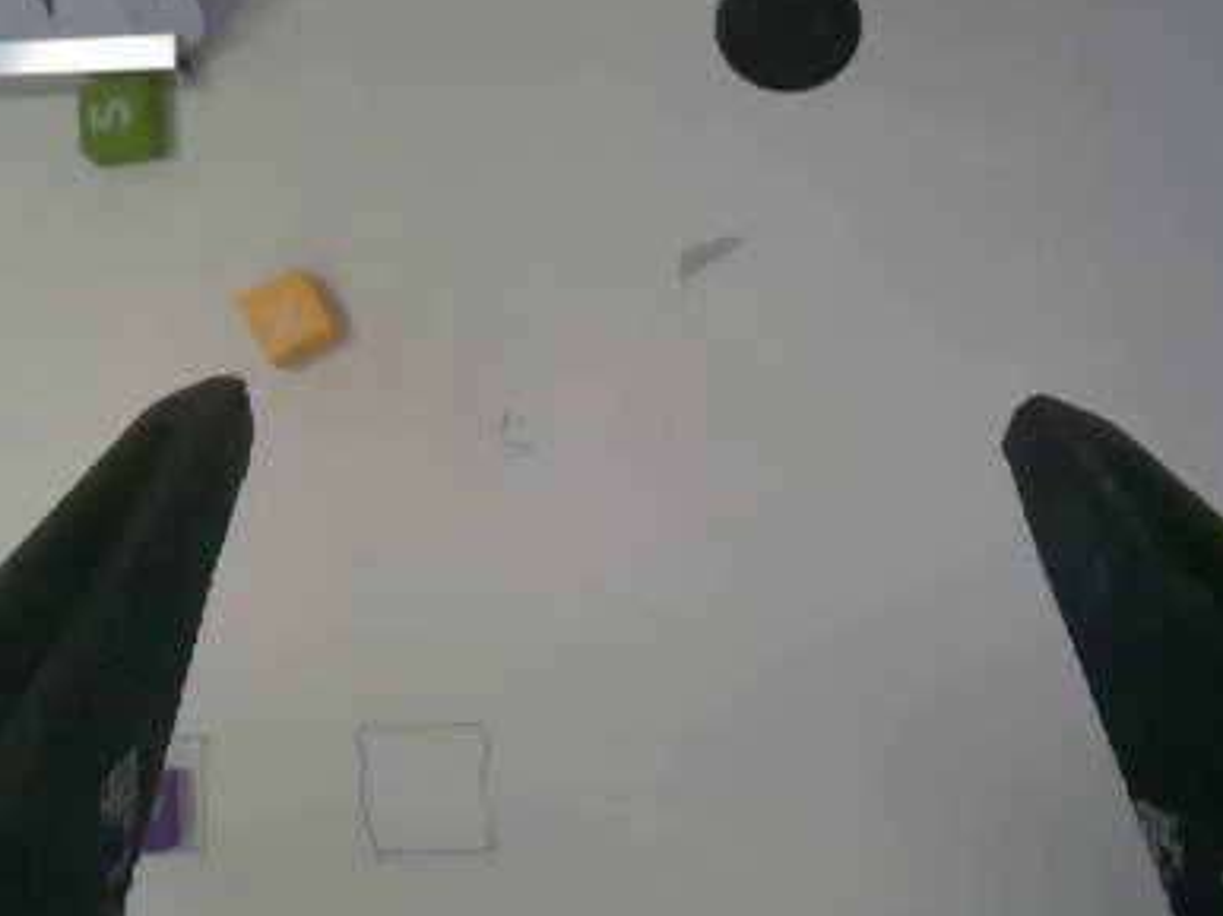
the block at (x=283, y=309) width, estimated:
1.3 in
